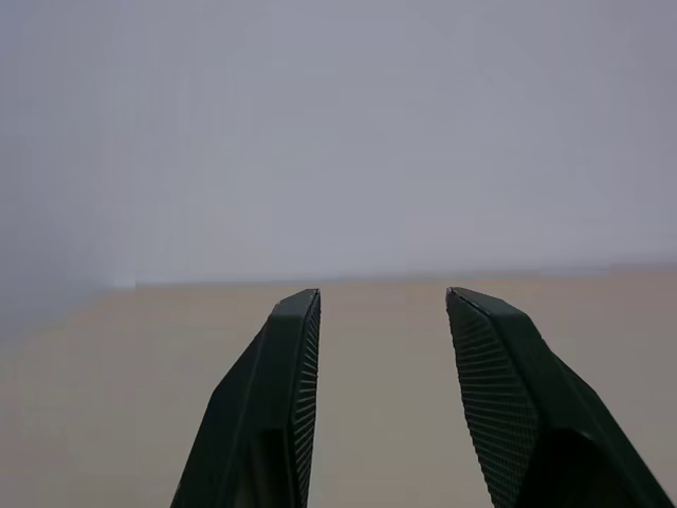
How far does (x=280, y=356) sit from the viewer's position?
0.069 meters

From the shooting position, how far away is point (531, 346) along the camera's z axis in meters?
0.069

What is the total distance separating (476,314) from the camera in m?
0.081

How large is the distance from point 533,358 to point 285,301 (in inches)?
1.88

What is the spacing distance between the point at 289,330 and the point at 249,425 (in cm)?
2.0

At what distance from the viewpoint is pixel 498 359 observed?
0.233 feet

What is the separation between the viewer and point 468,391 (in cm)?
8.8

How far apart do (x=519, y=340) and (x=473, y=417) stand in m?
0.024

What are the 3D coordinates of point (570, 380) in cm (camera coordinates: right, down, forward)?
(3.6, 1.9, 6.4)

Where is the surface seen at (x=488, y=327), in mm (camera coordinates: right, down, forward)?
(28, 13, 76)

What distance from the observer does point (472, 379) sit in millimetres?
85

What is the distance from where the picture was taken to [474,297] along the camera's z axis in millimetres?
88

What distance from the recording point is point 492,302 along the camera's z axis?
84 millimetres

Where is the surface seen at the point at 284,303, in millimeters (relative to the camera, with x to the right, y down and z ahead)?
(-10, 10, 87)

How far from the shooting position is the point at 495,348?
72 millimetres
